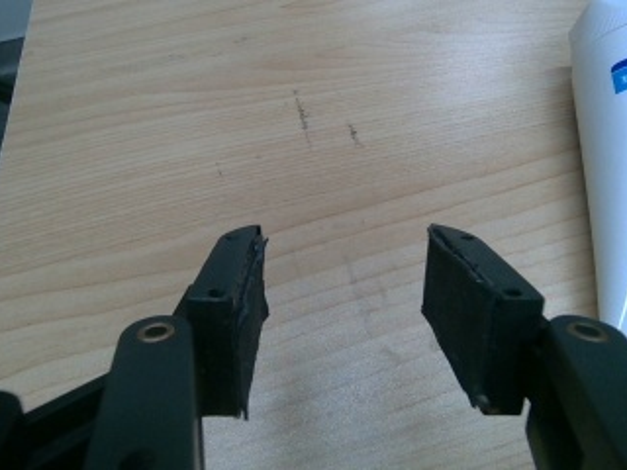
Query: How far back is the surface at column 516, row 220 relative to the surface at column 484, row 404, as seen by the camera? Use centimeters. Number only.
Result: 8.7
